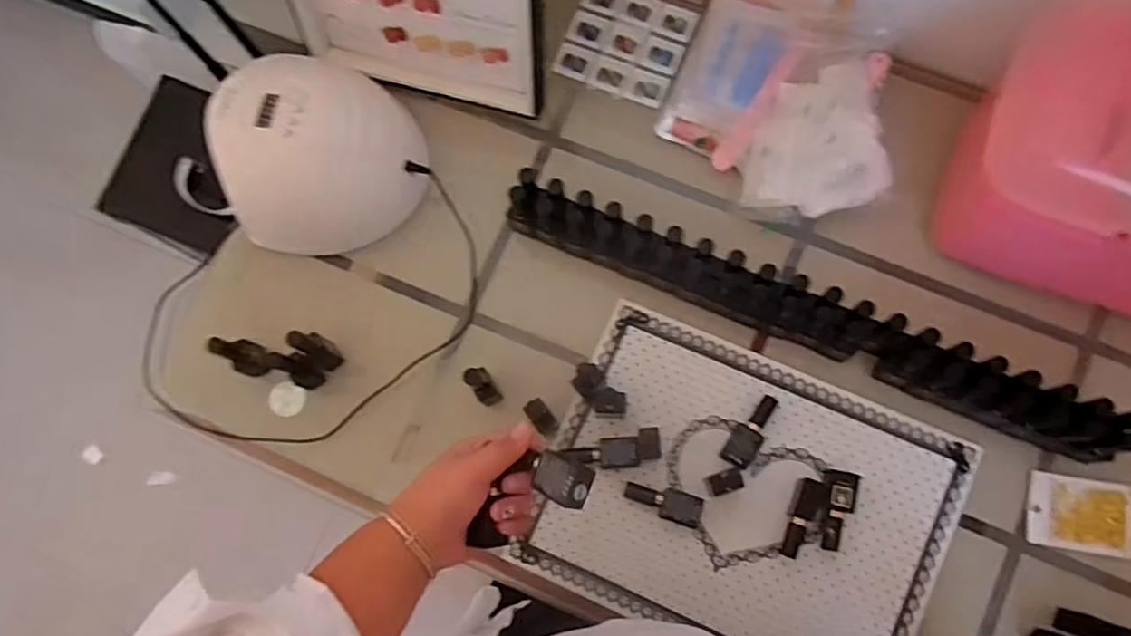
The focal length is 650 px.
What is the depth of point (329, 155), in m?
0.637
